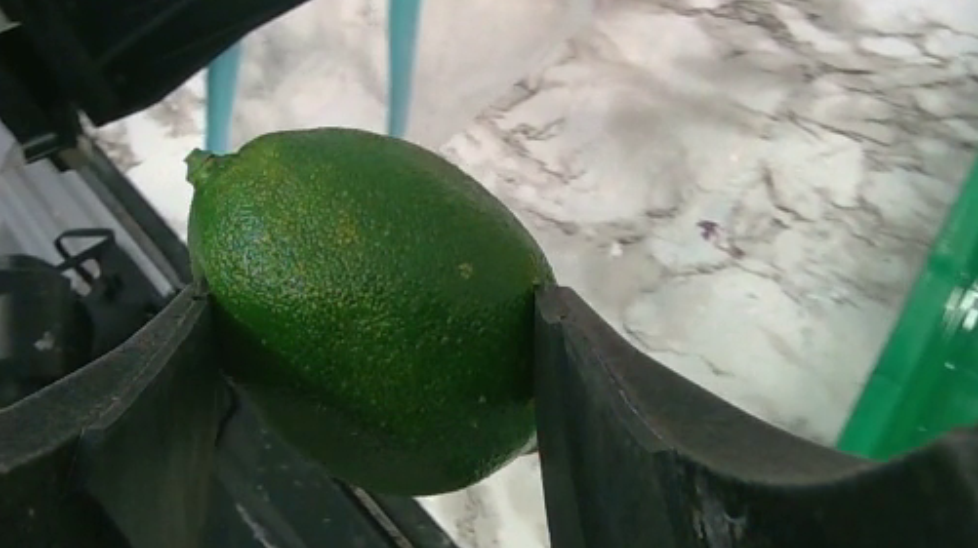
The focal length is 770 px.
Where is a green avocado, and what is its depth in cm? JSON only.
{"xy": [369, 279], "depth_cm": 12.8}
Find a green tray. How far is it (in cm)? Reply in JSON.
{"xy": [963, 352], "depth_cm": 29.5}
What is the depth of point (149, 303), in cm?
55.5
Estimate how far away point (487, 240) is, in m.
0.137
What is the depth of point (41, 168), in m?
0.687
